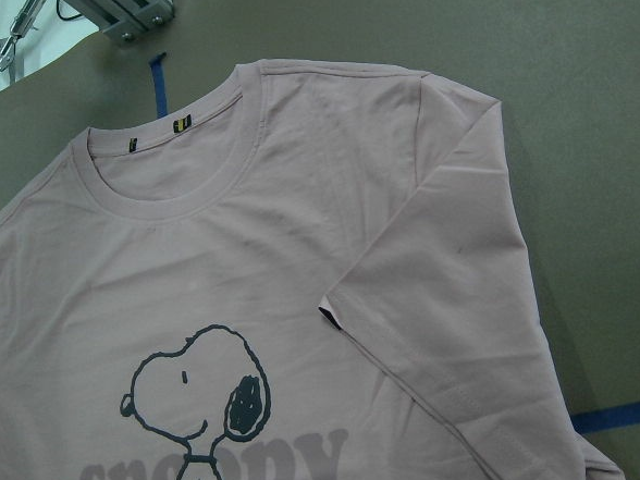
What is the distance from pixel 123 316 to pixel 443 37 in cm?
30.8

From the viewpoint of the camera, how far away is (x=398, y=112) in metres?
0.335

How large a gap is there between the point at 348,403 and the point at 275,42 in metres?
0.271

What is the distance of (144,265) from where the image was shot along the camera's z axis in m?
0.391

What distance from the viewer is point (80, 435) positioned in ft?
1.243

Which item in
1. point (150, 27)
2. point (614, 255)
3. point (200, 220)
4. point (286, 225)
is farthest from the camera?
point (150, 27)

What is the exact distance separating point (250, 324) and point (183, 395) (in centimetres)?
6.9

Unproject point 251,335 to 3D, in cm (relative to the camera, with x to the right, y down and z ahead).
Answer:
(-4.6, 6.5, 34.1)

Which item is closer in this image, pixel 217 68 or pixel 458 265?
pixel 458 265

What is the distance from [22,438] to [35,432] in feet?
0.046

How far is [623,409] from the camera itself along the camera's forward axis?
251 millimetres

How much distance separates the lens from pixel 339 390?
0.309m

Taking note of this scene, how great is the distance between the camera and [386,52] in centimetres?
35.0

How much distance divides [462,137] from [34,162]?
0.386m

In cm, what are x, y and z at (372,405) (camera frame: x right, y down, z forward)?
(3.1, 9.8, 29.9)

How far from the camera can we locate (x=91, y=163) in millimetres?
437

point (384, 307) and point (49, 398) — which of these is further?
point (49, 398)

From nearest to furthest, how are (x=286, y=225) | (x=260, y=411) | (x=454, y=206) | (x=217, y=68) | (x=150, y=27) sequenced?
(x=454, y=206)
(x=260, y=411)
(x=286, y=225)
(x=217, y=68)
(x=150, y=27)

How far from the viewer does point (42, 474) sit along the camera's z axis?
38.4 cm

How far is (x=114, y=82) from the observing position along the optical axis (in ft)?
1.478

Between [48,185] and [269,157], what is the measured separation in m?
0.223

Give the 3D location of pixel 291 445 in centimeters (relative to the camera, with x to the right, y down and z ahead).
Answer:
(-1.8, 12.7, 31.4)

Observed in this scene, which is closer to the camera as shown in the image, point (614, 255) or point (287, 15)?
point (614, 255)
